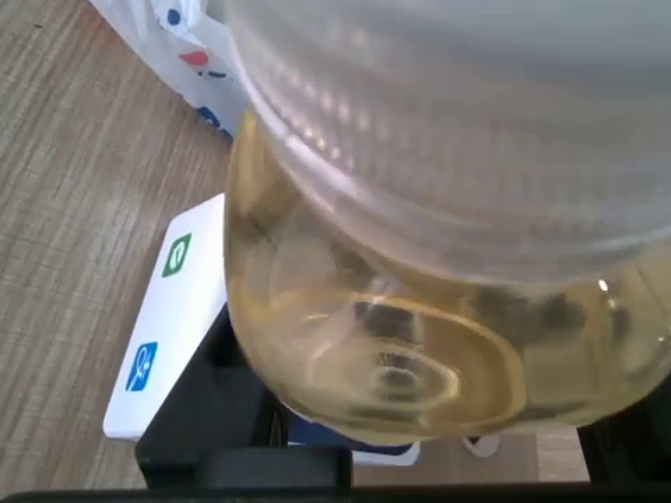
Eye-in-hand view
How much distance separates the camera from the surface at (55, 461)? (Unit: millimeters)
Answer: 157
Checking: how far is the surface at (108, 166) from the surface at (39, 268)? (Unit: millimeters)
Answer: 48
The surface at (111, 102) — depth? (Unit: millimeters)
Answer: 199
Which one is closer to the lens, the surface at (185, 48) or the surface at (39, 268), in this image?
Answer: surface at (39, 268)
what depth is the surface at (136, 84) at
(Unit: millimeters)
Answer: 208
